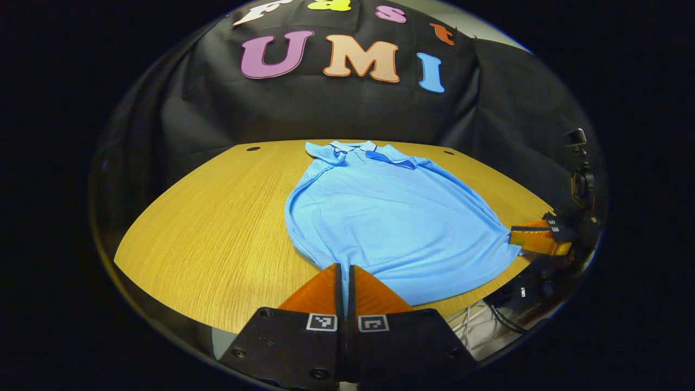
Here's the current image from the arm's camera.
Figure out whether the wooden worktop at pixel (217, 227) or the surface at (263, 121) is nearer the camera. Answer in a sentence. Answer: The surface at (263, 121) and the wooden worktop at pixel (217, 227) differ in depth, and the closer of them is the wooden worktop at pixel (217, 227).
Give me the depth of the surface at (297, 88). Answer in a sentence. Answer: In this image, the depth of the surface at (297, 88) is roughly 53.4 cm.
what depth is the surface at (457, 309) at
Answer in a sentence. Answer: The z-distance from the camera to the surface at (457, 309) is 11.0 cm.
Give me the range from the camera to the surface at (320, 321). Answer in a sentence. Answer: The distance from the camera to the surface at (320, 321) is 6.4 cm.
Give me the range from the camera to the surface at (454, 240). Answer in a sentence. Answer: The image puts the surface at (454, 240) at a depth of 19.2 cm.
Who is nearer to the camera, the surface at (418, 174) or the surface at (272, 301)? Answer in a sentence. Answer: Comparing how far the surface at (418, 174) and the surface at (272, 301) are from the camera, the nearer is the surface at (272, 301).
